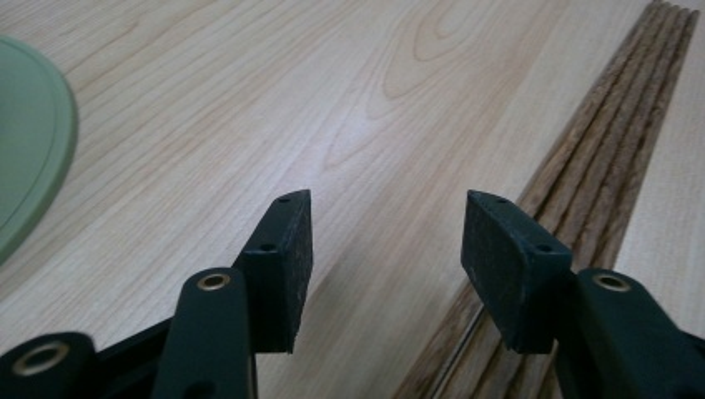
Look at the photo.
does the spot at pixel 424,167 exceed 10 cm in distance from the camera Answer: Yes.
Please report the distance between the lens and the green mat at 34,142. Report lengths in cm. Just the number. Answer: 13.5
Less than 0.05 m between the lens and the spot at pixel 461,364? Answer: No.
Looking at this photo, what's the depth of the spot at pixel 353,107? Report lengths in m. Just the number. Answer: 0.156
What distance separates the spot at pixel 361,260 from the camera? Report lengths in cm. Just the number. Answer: 12.2
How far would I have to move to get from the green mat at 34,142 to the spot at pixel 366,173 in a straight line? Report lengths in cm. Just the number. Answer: 12.7
